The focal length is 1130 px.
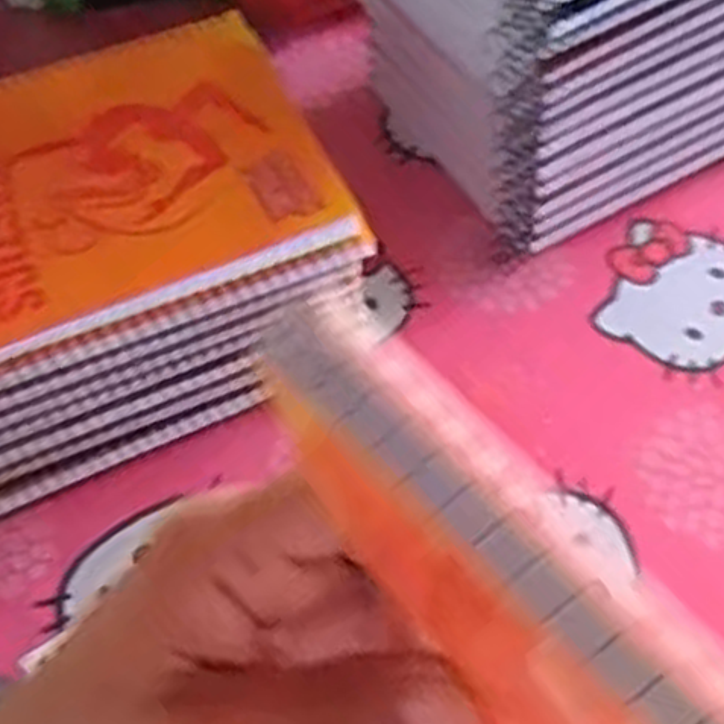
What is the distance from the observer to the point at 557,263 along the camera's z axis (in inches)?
20.71

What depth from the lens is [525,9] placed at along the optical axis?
1.355 ft

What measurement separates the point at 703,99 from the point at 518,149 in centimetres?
11.1

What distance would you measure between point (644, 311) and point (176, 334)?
0.213 metres

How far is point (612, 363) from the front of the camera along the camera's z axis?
1.626 ft

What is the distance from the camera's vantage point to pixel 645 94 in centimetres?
49.4

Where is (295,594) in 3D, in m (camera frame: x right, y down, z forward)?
(-0.013, 0.045, 0.224)

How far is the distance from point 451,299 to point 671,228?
4.56 inches

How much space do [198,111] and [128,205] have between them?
5.6 centimetres

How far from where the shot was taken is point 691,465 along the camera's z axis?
46.0cm

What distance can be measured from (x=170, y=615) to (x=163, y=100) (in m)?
0.317

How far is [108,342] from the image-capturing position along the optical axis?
0.428 metres

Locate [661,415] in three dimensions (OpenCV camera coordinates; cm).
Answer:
(12.9, 2.3, 47.7)

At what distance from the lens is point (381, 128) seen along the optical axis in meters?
0.603

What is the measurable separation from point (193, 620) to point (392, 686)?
0.039 metres

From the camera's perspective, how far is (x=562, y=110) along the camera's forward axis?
18.38 inches

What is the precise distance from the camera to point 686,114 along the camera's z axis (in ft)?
1.704

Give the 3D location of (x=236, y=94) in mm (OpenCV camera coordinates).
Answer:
(-53, -114, 479)
